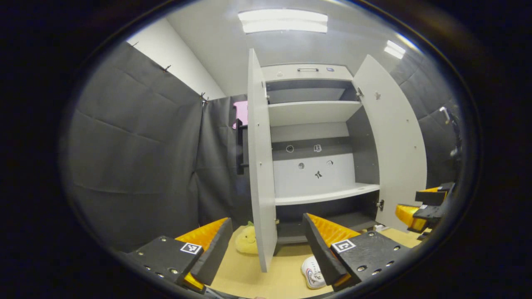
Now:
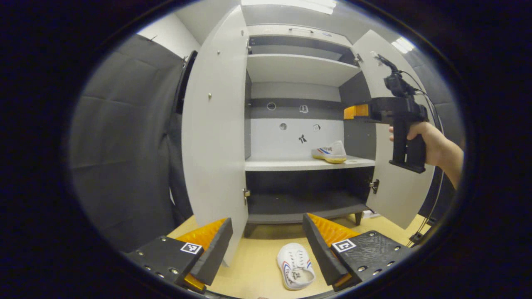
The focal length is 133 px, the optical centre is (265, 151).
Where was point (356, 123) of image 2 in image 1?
[363, 155]
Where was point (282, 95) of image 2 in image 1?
[298, 137]
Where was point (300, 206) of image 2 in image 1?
hidden
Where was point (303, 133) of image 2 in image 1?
[319, 169]
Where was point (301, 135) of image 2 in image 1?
[317, 171]
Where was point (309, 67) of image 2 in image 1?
[318, 111]
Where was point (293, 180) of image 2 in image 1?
[312, 209]
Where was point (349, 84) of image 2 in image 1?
[354, 118]
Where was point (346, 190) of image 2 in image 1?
[359, 212]
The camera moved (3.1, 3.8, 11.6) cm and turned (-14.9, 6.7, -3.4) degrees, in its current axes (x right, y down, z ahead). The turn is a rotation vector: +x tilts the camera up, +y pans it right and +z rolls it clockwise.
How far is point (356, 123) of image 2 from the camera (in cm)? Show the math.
Same point in image 1: (363, 155)
Lens distortion: too large to triangulate
Estimated depth ≈ 46.5 cm
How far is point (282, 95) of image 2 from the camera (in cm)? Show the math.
Same point in image 1: (298, 137)
Lens distortion: too large to triangulate
Estimated depth ≈ 55.7 cm
